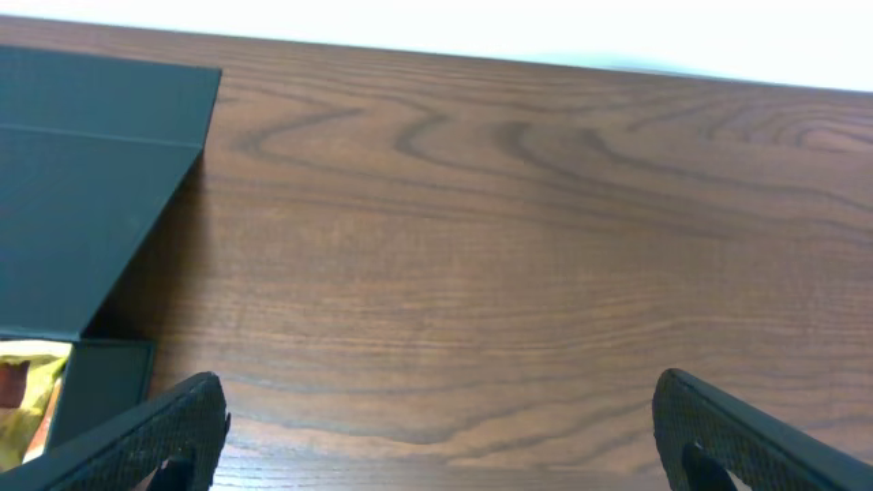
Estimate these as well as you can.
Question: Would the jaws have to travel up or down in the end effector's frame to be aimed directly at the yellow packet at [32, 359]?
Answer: It's down.

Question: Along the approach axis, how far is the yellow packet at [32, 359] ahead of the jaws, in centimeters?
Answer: 17 centimeters ahead.

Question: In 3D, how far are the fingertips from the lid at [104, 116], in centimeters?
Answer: Roughly 43 centimeters.

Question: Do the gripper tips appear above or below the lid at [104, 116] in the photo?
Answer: In the photo, the gripper tips are below the lid at [104, 116].

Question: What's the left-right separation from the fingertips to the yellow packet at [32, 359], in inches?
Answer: Approximately 11 inches to the left.

